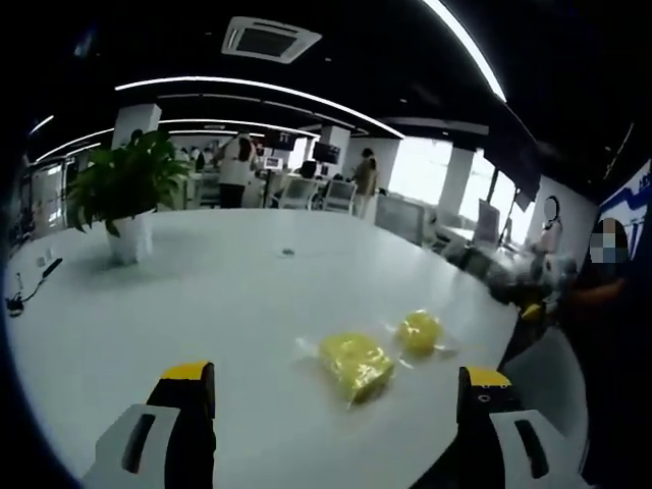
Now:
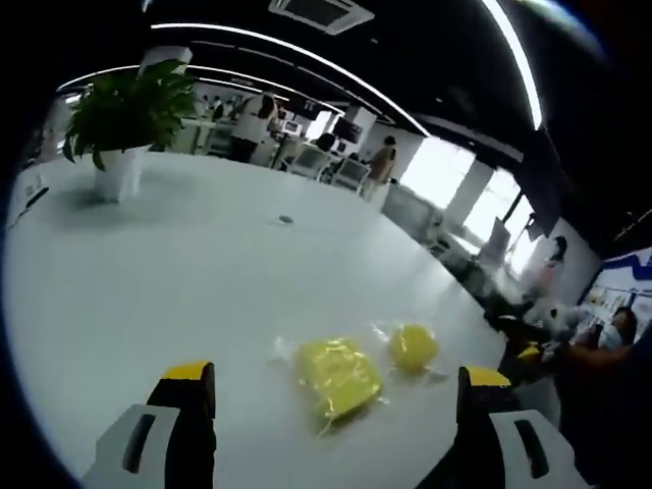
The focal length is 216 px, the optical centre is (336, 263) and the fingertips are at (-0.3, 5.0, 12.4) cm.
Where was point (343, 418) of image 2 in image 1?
[364, 396]
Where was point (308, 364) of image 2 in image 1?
[326, 354]
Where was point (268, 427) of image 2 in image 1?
[299, 412]
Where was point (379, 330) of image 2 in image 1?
[387, 324]
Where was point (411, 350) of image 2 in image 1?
[418, 335]
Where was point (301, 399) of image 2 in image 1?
[324, 387]
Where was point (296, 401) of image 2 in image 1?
[321, 389]
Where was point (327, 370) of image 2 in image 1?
[343, 356]
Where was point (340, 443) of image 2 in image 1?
[364, 417]
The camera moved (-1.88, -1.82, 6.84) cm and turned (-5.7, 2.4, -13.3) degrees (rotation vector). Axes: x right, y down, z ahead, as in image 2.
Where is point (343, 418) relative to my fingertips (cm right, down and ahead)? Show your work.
In image 1: (364, 396)
Lens distortion: too large to triangulate
Estimated depth ~ 20.0 cm
Right of the camera ~ 0.8 cm
Down from the camera ~ 17.7 cm
From the fingertips = (right, down, depth) - fingertips = (0.8, 17.7, 20.0) - (-0.3, 5.0, 12.4) = (1.1, 12.7, 7.6) cm
Would closing now pinch that exact spot? no
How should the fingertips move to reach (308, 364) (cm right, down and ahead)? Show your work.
In image 1: (326, 354)
Lens distortion: small
With the camera's turn undone = (326, 354) rotated by (5.7, -2.4, 13.3) degrees = (300, 325)
Parallax in y = 325 - 364 = -39 px
Pixels from centre = 325 - 263 = 62 px
Depth = (focal length * move down - pixels from centre * move ahead) / parallax = (216 * (-1.82) - 62 * 6.84) / (-39) = (-393.12 - 424.08) / (-39) = -817.2 / (-39) = 21.0 cm
Right of the camera ~ -3.0 cm
Down from the camera ~ 10.7 cm
From the fingertips = (right, down, depth) - fingertips = (-3.0, 10.7, 21.0) - (-0.3, 5.0, 12.4) = (-2.7, 5.7, 8.6) cm
Would closing now pinch that exact spot? no
